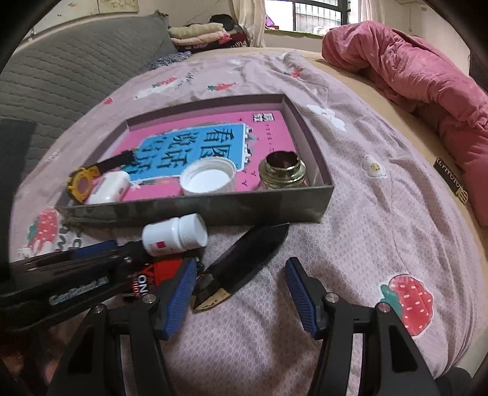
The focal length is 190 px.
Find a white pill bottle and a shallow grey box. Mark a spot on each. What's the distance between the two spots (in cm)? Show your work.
White pill bottle: at (174, 235), depth: about 12.4 cm
Shallow grey box: at (198, 210), depth: about 13.5 cm
Gap in the image plane: about 2.3 cm
Depth gap = 13.5 - 12.4 = 1.1 cm
Total distance = sqrt(gap in the image plane^2 + depth gap^2) = sqrt(2.3^2 + 1.1^2) = 2.5 cm
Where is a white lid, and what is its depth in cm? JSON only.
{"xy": [207, 177], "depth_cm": 16.5}
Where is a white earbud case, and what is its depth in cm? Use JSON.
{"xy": [108, 189], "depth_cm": 16.1}
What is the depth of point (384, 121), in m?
0.27
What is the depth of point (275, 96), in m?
0.26
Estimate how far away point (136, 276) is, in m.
0.13
